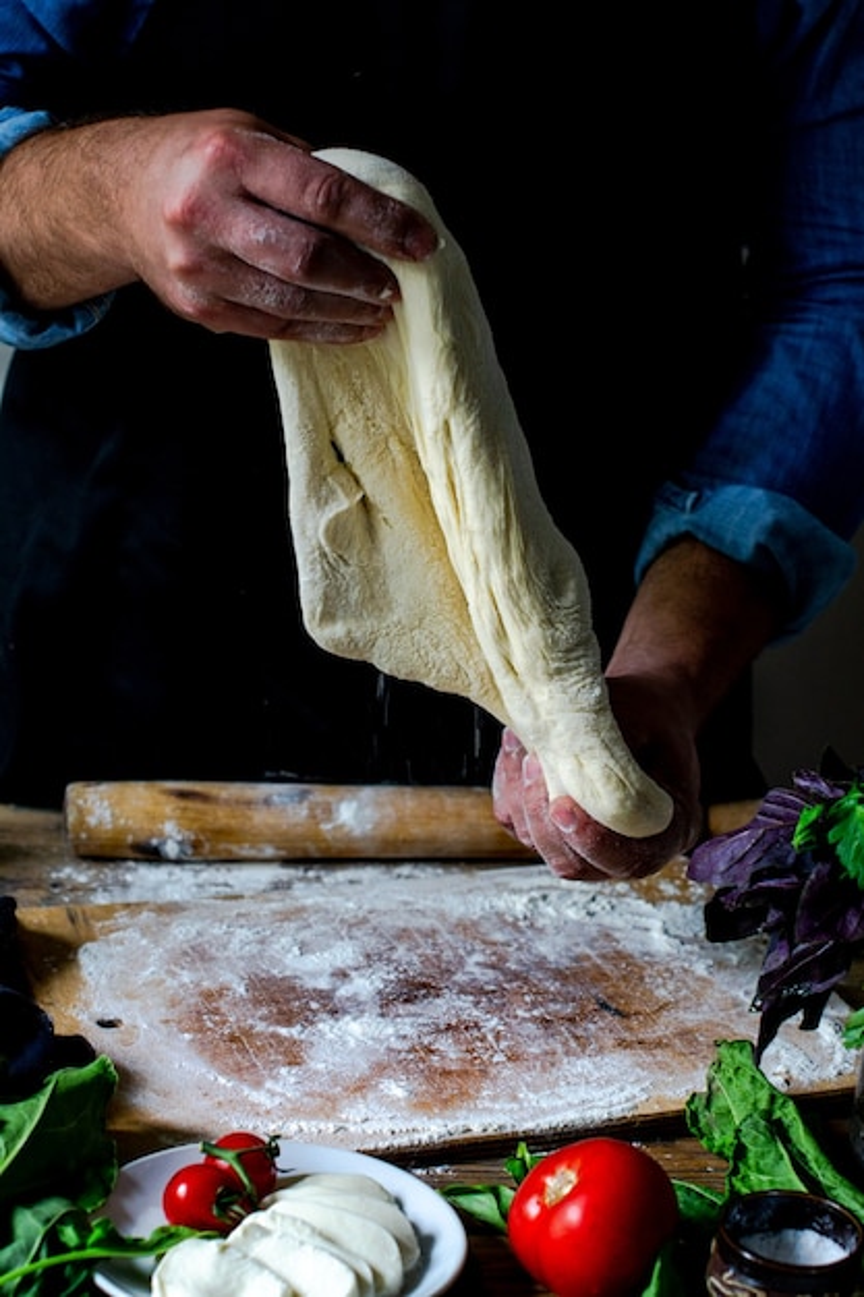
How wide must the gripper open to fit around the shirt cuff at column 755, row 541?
4.9 in.
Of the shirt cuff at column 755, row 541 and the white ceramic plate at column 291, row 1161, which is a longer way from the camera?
The shirt cuff.
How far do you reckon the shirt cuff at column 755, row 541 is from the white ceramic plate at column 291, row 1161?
21.0 in.
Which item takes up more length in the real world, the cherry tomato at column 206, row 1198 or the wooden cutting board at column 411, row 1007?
The wooden cutting board.
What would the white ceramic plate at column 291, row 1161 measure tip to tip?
5.7 in.
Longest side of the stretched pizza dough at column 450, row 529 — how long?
14.2 in.
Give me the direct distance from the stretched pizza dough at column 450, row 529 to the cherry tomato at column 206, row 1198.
13.6 in.
